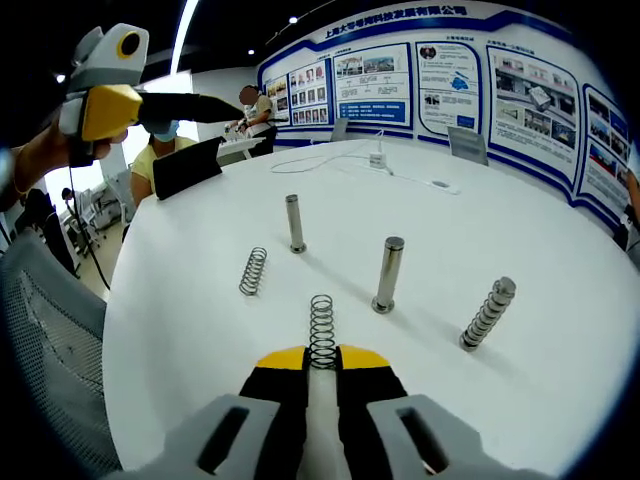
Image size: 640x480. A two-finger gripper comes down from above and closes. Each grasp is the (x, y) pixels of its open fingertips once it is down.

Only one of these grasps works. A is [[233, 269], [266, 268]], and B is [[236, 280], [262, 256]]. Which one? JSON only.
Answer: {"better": "A", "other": "slips"}

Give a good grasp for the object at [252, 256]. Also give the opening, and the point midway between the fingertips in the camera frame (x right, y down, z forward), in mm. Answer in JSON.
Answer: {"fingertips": [[236, 272], [261, 272]], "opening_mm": 26, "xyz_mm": [-69, 23, 186]}

